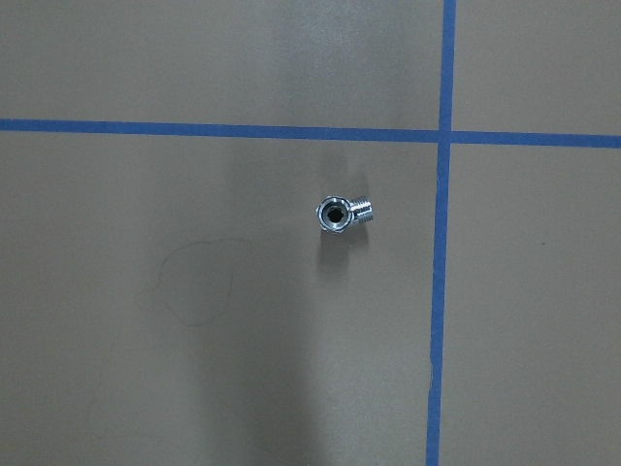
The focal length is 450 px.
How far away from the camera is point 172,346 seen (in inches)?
14.66

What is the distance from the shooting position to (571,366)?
35.8 centimetres

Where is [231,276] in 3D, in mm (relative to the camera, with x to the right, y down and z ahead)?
(-66, 37, 371)

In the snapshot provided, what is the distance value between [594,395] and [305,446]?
0.24 m

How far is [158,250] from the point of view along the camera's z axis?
1.226ft

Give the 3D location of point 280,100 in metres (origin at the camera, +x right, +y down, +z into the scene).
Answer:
(-0.025, -0.108, 0.371)

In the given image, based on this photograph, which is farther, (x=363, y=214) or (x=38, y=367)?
(x=38, y=367)

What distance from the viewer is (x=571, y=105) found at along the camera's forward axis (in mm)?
360

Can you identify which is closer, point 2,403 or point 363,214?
point 363,214

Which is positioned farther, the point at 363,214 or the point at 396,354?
the point at 396,354

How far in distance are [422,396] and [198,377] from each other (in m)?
0.18

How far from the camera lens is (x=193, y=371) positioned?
37.1 centimetres

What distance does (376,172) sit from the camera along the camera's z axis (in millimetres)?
367

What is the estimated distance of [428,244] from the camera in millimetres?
364

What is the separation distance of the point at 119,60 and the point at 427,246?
0.30 metres

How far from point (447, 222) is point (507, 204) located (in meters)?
0.05

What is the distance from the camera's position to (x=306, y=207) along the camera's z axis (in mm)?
369

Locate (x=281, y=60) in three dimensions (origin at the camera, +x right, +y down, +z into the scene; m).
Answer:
(-0.024, -0.141, 0.371)

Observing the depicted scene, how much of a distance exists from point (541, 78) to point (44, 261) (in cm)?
43.9

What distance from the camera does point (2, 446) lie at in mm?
377

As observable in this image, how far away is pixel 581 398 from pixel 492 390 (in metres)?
0.07
